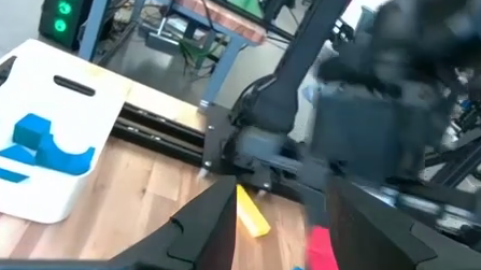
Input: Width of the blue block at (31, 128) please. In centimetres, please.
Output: I'd put it at 3.3 centimetres.
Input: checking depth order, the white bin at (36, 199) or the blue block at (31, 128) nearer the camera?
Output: The white bin is in front.
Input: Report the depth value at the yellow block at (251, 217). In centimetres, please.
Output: Roughly 52.0 centimetres from the viewpoint.
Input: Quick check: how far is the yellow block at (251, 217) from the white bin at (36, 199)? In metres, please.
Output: The distance is about 0.281 metres.
